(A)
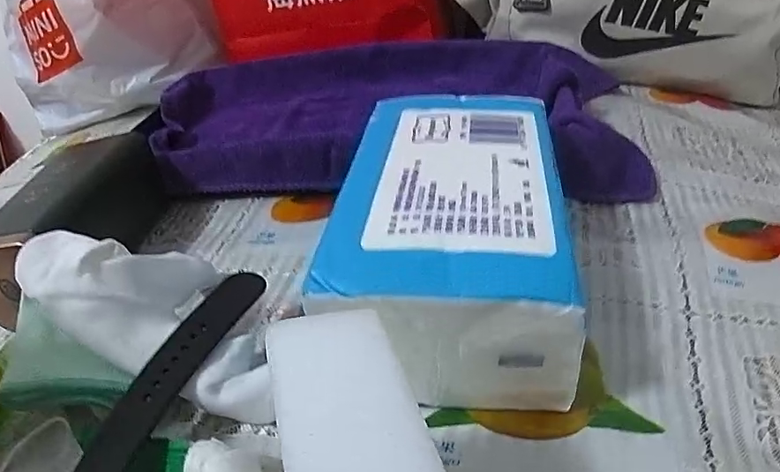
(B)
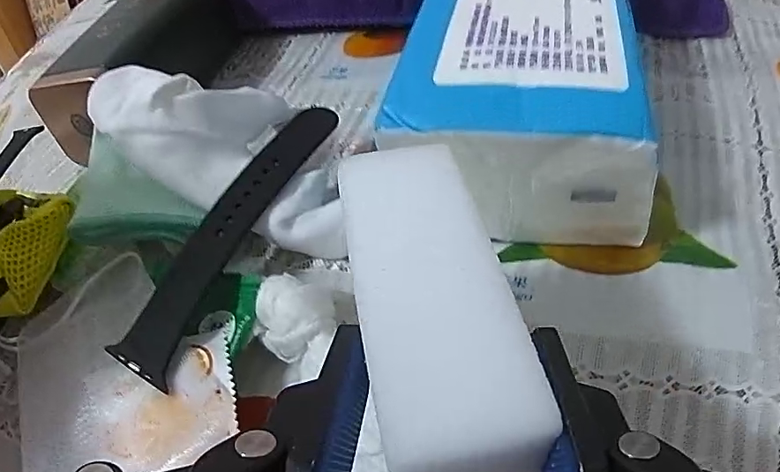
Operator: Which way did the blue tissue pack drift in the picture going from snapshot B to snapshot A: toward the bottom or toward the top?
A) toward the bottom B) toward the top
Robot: A) toward the bottom
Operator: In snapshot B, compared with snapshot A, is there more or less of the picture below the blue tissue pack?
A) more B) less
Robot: A) more
